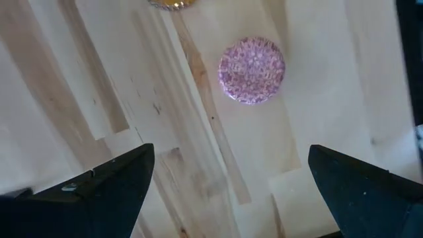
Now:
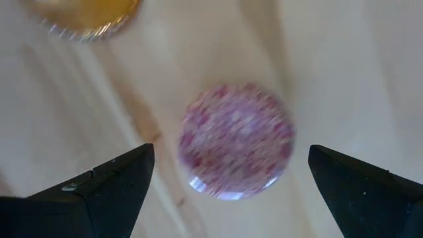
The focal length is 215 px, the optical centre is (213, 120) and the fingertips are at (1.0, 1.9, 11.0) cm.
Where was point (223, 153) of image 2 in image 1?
[244, 74]
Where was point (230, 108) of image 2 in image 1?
[249, 49]
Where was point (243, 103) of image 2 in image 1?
[256, 47]
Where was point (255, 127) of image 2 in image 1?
[263, 61]
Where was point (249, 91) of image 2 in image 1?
[260, 40]
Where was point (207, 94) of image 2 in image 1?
[236, 41]
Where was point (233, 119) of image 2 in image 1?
[251, 56]
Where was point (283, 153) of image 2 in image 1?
[277, 78]
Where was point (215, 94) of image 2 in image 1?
[241, 41]
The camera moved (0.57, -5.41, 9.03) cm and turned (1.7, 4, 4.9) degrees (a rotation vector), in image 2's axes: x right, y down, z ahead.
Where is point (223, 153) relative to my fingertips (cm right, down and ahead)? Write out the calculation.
Same point in image 1: (244, 74)
Lens distortion: small
Corrected for the turn = (244, 74) rotated by (-1.7, -4, -4.9) degrees = (225, 79)
Parallax in y = 79 - 153 = -74 px
Pixels from centre = 79 - 120 = -41 px
Depth = (focal length * move down - pixels from centre * move ahead) / parallax = (215 * (-5.41) - (-41) * 9.03) / (-74) = (-1163.15 - (-370.23)) / (-74) = -792.92 / (-74) = 10.7 cm
Right of the camera = (x - centre x) * depth / focal length = (223 - 213) * 10.7 / 215 = 0.5 cm
Down from the camera = (y - centre y) * depth / focal length = (153 - 120) * 10.7 / 215 = 1.6 cm
From the fingertips = (right, down, depth) - fingertips = (0.5, 1.6, 10.7) - (1.0, 1.9, 11.0) = (-0.5, -0.3, -0.3) cm
Between the fingers? yes
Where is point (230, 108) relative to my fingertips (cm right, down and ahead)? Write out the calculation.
Same point in image 1: (249, 49)
Lens distortion: small
Corrected for the turn = (249, 49) rotated by (-1.7, -4, -4.9) degrees = (228, 54)
Parallax in y = 54 - 108 = -54 px
Pixels from centre = 54 - 120 = -66 px
Depth = (focal length * move down - pixels from centre * move ahead) / parallax = (215 * (-5.41) - (-66) * 9.03) / (-54) = (-1163.15 - (-595.98)) / (-54) = -567.17 / (-54) = 10.5 cm
Right of the camera = (x - centre x) * depth / focal length = (230 - 213) * 10.5 / 215 = 0.8 cm
Down from the camera = (y - centre y) * depth / focal length = (108 - 120) * 10.5 / 215 = -0.6 cm
From the fingertips = (right, down, depth) - fingertips = (0.8, -0.6, 10.5) - (1.0, 1.9, 11.0) = (-0.2, -2.5, -0.5) cm
Between the fingers? no
